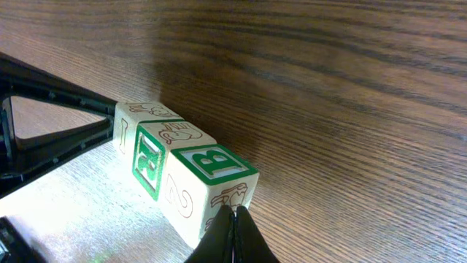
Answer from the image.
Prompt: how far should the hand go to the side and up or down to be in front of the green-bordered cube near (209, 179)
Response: That's 8 mm to the left and 17 mm up.

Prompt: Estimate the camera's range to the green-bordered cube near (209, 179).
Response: The depth is 90 mm.

